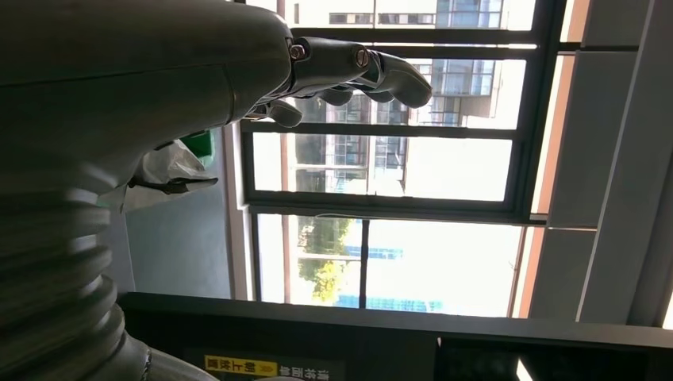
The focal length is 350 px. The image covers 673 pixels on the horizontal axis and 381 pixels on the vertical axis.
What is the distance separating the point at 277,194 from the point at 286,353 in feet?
8.340

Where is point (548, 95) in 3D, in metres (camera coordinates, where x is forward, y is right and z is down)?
(2.456, 1.531, -0.701)

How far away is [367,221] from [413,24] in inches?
61.79

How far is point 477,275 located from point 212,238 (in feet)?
8.788

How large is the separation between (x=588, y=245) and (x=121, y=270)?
302.1cm

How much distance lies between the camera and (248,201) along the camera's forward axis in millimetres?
2953

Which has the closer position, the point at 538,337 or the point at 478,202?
the point at 538,337

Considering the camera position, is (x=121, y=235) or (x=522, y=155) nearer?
(x=121, y=235)

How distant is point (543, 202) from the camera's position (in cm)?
266.3

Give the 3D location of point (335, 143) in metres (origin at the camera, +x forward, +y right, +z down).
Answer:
(2.781, -0.015, -0.399)

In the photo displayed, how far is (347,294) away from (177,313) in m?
2.851

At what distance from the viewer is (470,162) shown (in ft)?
8.761

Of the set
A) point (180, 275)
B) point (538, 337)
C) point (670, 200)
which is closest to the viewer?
point (538, 337)

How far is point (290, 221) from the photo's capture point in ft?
10.066

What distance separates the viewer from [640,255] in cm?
229.6

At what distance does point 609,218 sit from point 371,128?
1.748 m

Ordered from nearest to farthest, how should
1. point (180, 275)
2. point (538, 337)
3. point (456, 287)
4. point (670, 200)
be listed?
point (538, 337)
point (180, 275)
point (670, 200)
point (456, 287)

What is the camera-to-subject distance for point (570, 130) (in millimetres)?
2392

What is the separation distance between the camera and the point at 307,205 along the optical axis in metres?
2.885

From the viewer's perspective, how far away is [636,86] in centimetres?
213.6

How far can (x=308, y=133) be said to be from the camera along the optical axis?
2752 millimetres

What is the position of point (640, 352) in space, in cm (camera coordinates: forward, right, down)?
(38.5, 34.4, 18.2)

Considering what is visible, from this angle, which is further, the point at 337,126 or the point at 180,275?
the point at 337,126
